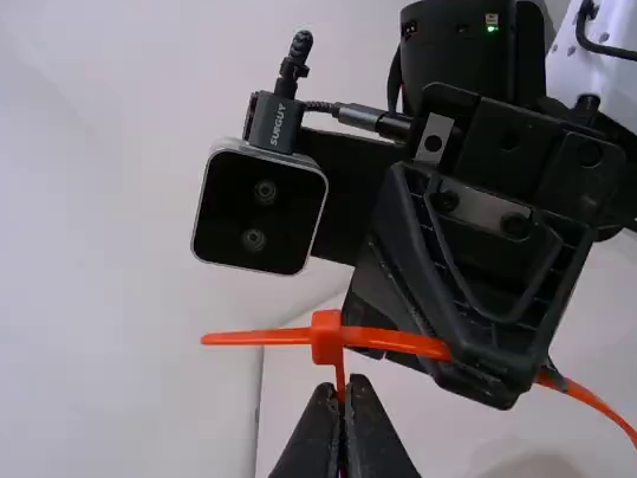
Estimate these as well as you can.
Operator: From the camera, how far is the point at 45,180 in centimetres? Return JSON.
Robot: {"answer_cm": 68.7}
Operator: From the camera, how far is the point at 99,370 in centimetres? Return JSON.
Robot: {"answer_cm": 58.0}
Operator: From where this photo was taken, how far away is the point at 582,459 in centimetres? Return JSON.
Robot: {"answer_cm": 45.6}
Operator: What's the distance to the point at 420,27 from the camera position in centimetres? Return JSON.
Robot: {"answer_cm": 21.6}
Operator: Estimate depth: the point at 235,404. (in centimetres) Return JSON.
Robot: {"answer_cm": 81.5}
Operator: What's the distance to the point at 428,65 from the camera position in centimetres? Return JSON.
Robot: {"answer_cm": 21.5}
